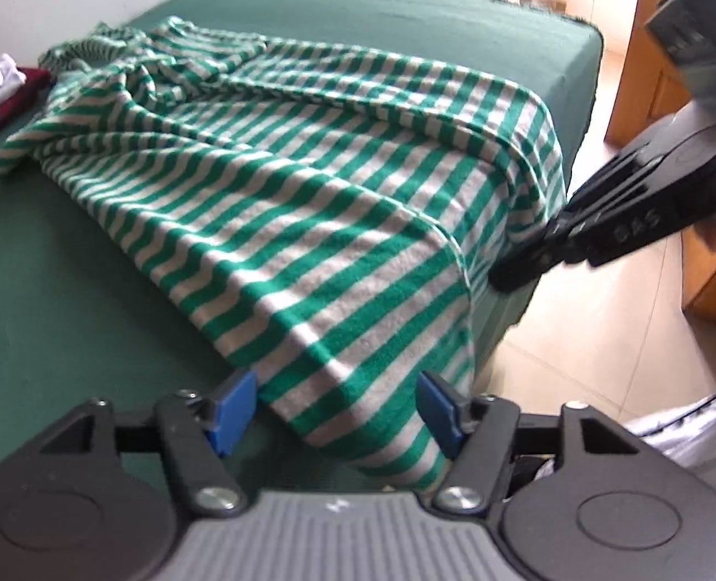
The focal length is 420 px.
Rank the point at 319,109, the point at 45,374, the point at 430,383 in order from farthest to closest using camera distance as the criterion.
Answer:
the point at 319,109 > the point at 45,374 > the point at 430,383

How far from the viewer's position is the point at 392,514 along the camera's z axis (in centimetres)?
5.7

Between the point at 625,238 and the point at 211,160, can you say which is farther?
the point at 211,160

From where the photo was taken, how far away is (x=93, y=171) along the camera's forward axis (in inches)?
10.63

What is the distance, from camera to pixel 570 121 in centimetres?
33.1

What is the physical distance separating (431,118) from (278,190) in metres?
0.107

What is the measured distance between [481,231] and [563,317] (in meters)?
0.937

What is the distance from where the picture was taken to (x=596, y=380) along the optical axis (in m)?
0.910

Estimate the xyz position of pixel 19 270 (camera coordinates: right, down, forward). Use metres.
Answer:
(-0.247, -0.011, 0.228)

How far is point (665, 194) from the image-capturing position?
0.115 m

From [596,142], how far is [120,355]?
1.789 m

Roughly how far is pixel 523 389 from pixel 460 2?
32.76 inches

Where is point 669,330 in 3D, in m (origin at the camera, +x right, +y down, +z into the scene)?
(0.904, 0.129, 0.951)

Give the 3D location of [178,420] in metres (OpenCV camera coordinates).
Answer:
(-0.040, 0.029, 0.083)

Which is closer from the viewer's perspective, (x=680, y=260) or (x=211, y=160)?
(x=211, y=160)

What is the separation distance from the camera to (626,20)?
173.1 centimetres

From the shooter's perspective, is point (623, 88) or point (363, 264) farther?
point (623, 88)

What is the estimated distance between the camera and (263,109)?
0.288 metres

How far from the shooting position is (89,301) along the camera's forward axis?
207 mm

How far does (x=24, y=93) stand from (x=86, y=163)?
31.5 cm

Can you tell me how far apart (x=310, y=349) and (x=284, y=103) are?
8.21 inches

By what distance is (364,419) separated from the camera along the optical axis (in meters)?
0.165

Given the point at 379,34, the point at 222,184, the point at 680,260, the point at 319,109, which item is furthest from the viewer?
the point at 680,260
